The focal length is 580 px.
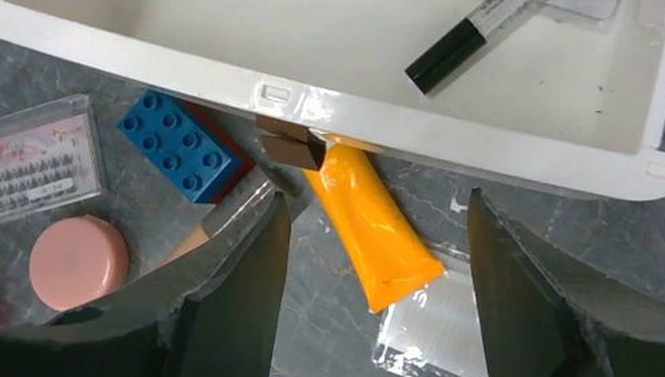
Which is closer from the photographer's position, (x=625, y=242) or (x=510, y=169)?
(x=510, y=169)

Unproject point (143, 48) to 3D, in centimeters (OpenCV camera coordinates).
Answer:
(-6.6, -5.0, 20.7)

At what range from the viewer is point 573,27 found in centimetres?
23.0

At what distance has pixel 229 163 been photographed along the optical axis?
313 mm

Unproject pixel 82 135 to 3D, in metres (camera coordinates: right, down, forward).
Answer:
(-0.155, -0.034, 0.371)

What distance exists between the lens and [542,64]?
23.4cm

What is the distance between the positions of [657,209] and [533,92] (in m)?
0.123

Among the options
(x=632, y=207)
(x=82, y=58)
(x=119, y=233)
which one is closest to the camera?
(x=82, y=58)

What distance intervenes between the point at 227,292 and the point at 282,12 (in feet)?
0.617

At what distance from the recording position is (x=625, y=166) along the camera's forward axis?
168 millimetres

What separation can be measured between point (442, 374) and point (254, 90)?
20.3 centimetres

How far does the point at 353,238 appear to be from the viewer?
0.319m

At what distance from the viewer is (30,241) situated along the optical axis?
37.8 centimetres

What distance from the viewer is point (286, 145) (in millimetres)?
216

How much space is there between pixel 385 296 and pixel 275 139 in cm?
13.9

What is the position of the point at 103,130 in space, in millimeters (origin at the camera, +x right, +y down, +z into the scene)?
(-142, -37, 371)

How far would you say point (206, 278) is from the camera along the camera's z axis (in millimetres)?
93

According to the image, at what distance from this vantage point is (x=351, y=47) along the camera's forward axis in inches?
9.86

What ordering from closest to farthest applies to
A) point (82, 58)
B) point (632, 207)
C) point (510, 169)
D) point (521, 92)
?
point (510, 169), point (82, 58), point (521, 92), point (632, 207)

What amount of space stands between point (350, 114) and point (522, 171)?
0.059m

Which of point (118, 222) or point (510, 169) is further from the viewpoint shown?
point (118, 222)

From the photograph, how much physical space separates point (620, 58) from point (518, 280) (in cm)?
15.7

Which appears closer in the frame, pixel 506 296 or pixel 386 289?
pixel 506 296
